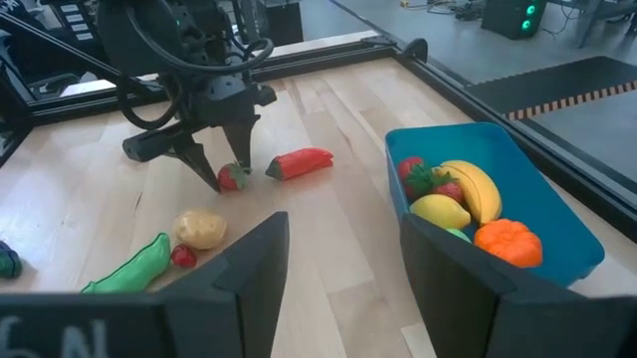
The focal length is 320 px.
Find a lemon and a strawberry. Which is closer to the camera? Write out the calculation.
Lemon: pixel (436, 208), depth ≈ 30.2 cm
Strawberry: pixel (231, 175), depth ≈ 39.5 cm
Comparison: 30.2 < 39.5
Answer: lemon
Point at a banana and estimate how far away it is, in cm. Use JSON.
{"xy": [479, 187], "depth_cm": 32.8}
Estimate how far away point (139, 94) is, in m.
0.612
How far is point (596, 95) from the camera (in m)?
2.038
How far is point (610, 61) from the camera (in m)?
2.344
